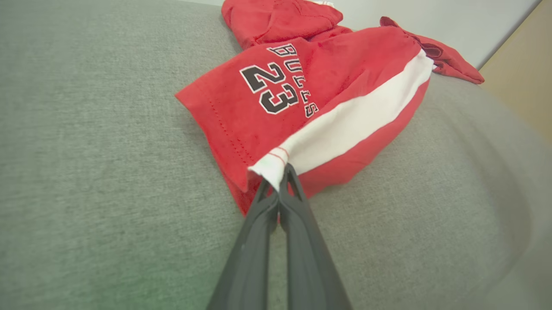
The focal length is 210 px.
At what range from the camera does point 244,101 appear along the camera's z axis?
0.433 ft

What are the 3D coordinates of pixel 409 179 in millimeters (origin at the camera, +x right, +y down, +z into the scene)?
(114, 14, 175)

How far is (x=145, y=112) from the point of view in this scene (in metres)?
0.134

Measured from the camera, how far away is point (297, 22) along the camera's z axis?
21.8 centimetres

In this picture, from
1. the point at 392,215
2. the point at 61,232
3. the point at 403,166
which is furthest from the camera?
the point at 403,166

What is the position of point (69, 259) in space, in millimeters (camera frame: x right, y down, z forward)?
(-89, 42, 84)

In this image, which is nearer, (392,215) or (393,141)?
(392,215)

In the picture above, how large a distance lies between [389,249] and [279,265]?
0.080m

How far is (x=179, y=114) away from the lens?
140 millimetres

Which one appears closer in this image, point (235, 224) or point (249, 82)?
point (235, 224)

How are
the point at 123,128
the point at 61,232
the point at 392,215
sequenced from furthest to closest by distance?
the point at 392,215 > the point at 123,128 > the point at 61,232

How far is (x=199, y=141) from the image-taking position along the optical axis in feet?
0.436

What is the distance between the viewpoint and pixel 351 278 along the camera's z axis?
0.120 meters

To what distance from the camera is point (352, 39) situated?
0.208m

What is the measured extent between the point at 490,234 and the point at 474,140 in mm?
132

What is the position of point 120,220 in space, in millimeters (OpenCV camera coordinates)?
(-75, 28, 98)

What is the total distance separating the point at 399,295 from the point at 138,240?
0.151m

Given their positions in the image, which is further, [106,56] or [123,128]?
[106,56]

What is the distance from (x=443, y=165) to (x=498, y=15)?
119.7 cm

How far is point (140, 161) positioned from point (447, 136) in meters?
0.300

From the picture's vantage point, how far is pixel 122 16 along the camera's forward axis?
201 millimetres

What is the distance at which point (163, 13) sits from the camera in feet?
0.759

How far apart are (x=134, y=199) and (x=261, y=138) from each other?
0.077 metres
